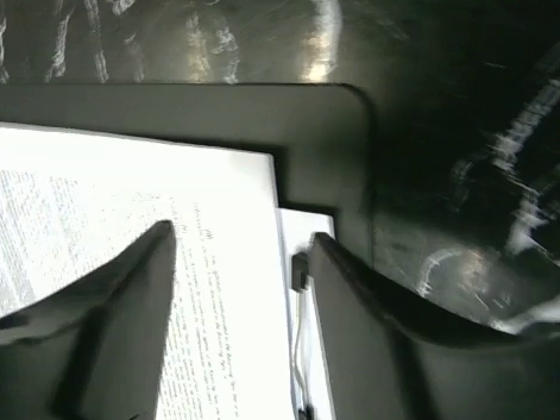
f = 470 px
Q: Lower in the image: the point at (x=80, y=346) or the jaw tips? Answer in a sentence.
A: In the image, the point at (x=80, y=346) appears lower than the jaw tips.
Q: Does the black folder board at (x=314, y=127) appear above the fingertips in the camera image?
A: Yes.
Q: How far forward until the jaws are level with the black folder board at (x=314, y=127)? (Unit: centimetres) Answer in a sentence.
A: In the pointing direction, the distance still to close between the jaws and the black folder board at (x=314, y=127) is 3.4 cm.
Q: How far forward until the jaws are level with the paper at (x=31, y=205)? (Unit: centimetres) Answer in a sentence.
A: In the pointing direction, the distance still to close between the jaws and the paper at (x=31, y=205) is 8.5 cm.
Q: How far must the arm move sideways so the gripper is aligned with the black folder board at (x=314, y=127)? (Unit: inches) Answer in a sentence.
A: Relative to the jaws, the side-to-side position of the black folder board at (x=314, y=127) is 1.0 in right.
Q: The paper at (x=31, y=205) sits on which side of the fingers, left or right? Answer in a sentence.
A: The lateral correction needed for the paper at (x=31, y=205) is to the left.
